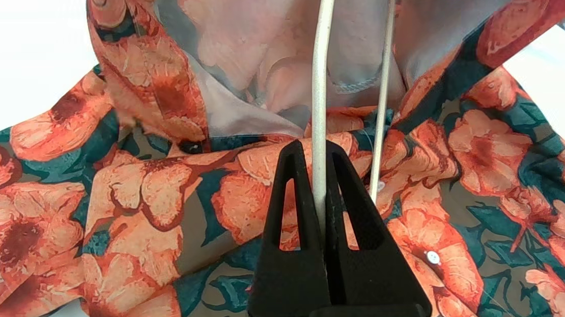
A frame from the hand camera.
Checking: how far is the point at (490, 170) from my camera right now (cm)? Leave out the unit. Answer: 37.7
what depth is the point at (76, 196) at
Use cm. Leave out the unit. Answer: 28.0
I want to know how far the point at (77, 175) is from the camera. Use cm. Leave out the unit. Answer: 29.1
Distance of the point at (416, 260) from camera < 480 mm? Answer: yes
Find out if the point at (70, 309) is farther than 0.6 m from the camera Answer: no
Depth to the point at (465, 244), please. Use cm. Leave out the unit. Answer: 32.4
